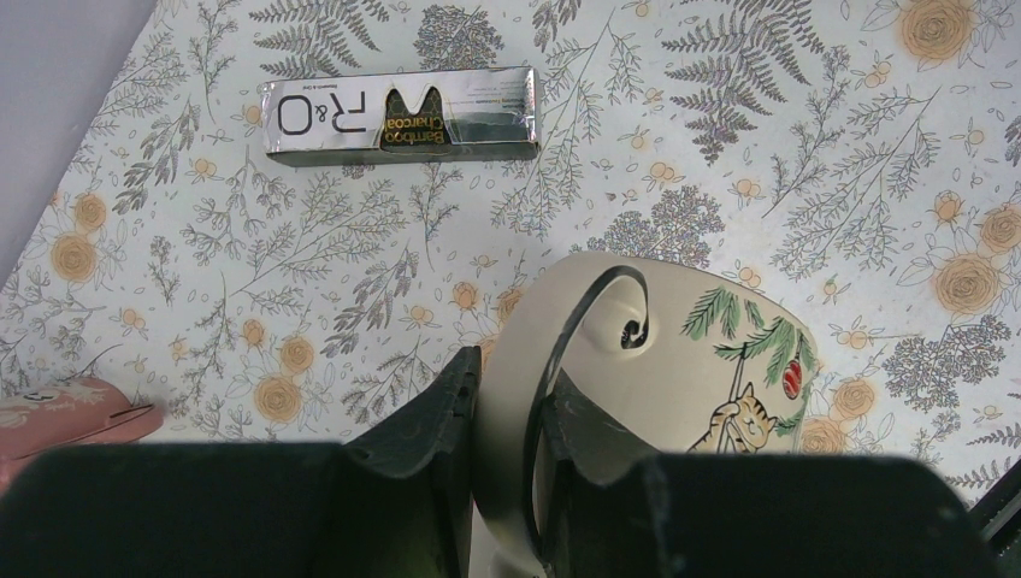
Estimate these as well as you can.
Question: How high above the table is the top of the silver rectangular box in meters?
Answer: 0.044 m

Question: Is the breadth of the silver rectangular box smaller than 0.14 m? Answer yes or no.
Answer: yes

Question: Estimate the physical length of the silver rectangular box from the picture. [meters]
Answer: 0.182 m

